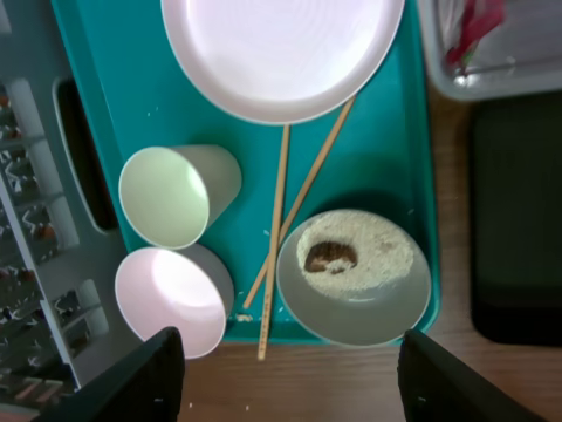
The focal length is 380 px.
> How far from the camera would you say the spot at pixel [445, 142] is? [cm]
~28.6 centimeters
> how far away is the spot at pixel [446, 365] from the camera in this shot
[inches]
~2.8 inches
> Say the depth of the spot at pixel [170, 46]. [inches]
~13.0 inches
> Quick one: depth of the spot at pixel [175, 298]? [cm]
~41.3 centimeters
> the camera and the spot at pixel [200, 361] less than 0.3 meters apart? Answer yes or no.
no
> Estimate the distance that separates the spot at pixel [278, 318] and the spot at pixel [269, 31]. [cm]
~26.2 centimeters
